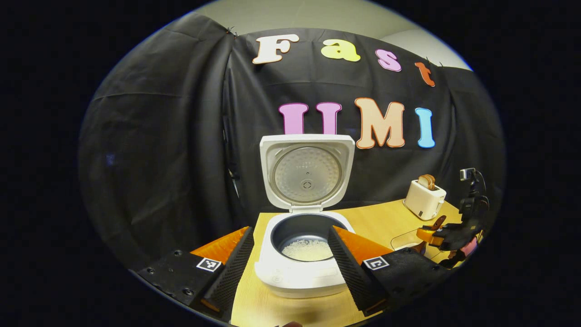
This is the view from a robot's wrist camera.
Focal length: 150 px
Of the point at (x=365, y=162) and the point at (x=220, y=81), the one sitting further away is the point at (x=365, y=162).
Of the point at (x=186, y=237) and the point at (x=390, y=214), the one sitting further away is the point at (x=390, y=214).
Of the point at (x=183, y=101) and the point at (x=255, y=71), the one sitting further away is the point at (x=255, y=71).
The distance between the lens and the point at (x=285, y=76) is 0.604m.
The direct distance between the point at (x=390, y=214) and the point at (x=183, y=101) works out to 1.036m.
